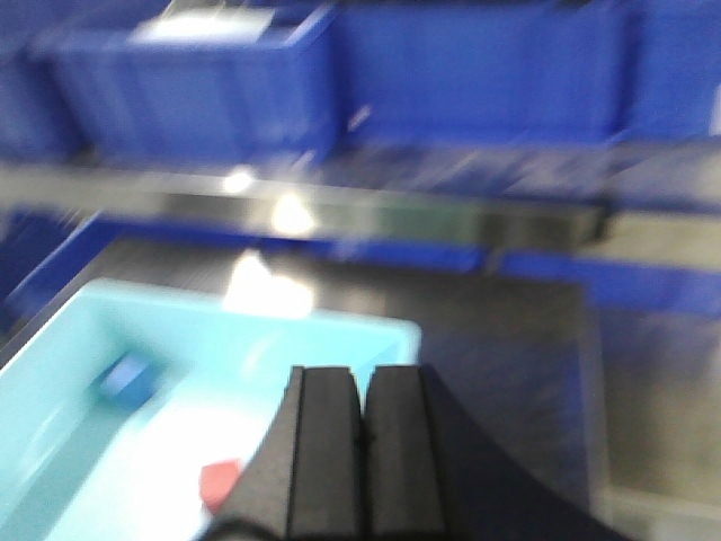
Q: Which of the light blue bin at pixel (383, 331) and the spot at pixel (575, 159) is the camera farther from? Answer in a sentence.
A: Between the light blue bin at pixel (383, 331) and the spot at pixel (575, 159), the more distant from the lens is the spot at pixel (575, 159).
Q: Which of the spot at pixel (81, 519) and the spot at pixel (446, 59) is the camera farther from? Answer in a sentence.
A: Between the spot at pixel (81, 519) and the spot at pixel (446, 59), the more distant from the lens is the spot at pixel (446, 59).
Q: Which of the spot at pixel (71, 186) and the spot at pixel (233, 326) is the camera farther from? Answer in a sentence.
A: Between the spot at pixel (71, 186) and the spot at pixel (233, 326), the more distant from the lens is the spot at pixel (71, 186).
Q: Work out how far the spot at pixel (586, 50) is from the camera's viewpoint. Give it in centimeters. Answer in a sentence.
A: Along the camera's viewing axis, the spot at pixel (586, 50) is 64.1 centimetres out.
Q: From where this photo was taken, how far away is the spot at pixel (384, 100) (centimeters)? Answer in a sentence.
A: The range from the camera to the spot at pixel (384, 100) is 71.9 centimetres.
